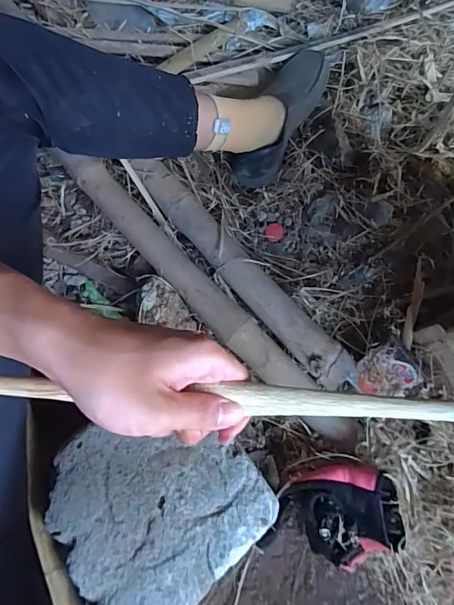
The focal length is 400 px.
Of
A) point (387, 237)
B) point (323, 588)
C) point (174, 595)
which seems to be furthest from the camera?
point (387, 237)

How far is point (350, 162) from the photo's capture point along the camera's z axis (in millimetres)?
642

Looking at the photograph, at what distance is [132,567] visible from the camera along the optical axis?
458mm

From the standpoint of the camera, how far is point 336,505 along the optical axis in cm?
51.3

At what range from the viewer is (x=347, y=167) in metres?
0.64

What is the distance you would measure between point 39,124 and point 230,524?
1.461 feet

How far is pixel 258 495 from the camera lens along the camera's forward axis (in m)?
0.47

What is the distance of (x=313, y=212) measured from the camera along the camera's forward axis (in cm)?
63.8

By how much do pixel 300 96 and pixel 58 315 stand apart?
0.55 metres

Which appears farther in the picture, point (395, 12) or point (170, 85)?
point (395, 12)

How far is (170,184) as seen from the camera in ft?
1.93

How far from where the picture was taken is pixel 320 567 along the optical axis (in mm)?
556

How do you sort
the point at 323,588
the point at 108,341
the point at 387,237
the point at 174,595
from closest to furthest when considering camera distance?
1. the point at 108,341
2. the point at 174,595
3. the point at 323,588
4. the point at 387,237

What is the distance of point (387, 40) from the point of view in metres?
0.62

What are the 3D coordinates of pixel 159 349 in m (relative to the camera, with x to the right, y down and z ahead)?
(-0.040, 0.022, 0.251)

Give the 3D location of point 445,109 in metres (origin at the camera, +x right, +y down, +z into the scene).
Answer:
(0.396, -0.354, 0.653)

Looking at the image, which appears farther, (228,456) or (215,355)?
(228,456)

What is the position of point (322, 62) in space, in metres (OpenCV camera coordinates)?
(0.168, -0.424, 0.611)

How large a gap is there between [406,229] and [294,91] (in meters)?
0.29

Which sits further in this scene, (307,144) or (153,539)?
(307,144)

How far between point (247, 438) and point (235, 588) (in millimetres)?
149

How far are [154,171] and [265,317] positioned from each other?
0.27m

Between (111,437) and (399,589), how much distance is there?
1.208ft
